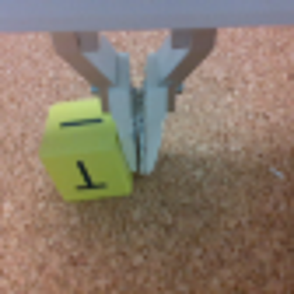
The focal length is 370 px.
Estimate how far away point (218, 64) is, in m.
0.231
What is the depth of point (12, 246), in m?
0.170
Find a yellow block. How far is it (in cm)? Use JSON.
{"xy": [78, 148], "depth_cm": 15.5}
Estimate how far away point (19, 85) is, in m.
0.252
